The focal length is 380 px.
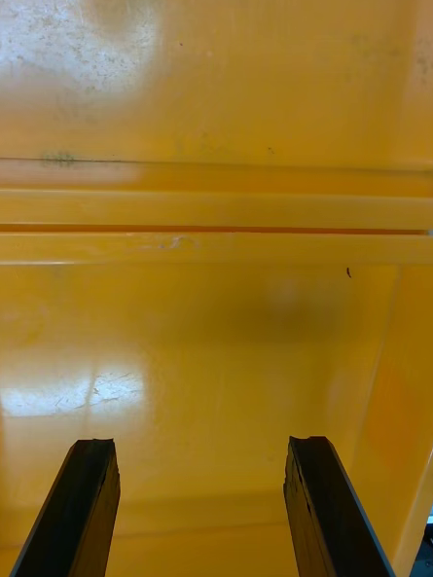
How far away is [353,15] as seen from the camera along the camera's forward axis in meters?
0.195

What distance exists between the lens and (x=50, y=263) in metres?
0.162

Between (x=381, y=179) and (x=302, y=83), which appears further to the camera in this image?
(x=381, y=179)

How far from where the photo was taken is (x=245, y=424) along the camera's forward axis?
299 millimetres

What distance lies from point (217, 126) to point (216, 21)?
0.051 m

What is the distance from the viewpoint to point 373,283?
263mm

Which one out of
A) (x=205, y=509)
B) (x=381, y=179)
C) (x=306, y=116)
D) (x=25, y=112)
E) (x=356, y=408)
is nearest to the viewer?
(x=25, y=112)

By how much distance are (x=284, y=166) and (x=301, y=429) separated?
0.670 feet

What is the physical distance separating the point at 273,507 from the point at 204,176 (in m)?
0.289

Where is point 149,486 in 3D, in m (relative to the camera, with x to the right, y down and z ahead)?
(-0.054, 0.158, 0.311)

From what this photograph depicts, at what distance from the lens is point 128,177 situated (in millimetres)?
210

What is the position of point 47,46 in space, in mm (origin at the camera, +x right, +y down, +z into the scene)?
(-84, -121, 181)

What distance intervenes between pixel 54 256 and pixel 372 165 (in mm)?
188

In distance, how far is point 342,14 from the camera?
0.194 meters

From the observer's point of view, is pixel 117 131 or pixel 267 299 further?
pixel 267 299

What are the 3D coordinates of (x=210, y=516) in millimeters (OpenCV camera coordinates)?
(-5, 195, 335)

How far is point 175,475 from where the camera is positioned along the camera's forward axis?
310mm

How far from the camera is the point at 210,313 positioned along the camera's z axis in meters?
0.255

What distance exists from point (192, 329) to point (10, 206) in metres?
0.140

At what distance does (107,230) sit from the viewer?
0.531 feet

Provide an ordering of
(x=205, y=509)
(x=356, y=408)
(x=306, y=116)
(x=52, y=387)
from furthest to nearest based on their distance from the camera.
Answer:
(x=205, y=509) → (x=356, y=408) → (x=52, y=387) → (x=306, y=116)

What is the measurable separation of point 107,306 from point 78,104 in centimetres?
11.9
